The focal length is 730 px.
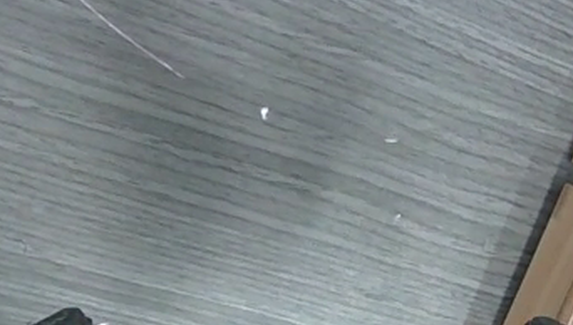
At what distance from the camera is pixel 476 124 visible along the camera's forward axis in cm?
20.8

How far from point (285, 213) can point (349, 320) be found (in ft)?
0.127

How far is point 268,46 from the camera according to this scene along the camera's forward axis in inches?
7.59

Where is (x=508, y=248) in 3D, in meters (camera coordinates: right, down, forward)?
(0.068, 0.027, 0.218)

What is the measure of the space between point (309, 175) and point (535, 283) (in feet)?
0.248

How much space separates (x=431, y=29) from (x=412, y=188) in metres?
0.044

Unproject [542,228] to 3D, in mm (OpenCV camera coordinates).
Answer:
(79, 21, 219)

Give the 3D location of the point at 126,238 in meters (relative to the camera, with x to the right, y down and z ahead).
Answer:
(-0.042, 0.021, 0.194)

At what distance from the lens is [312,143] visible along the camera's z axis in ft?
0.655

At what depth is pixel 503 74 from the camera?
0.681 feet

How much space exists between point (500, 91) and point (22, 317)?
146 mm

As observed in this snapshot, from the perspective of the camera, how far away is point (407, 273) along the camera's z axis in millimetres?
212

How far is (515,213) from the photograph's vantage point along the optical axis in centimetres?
21.6

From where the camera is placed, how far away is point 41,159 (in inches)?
7.32

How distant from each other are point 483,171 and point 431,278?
35 millimetres

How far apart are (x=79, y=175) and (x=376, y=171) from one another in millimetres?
80

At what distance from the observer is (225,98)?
19.3cm

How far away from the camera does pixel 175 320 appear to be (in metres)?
0.200
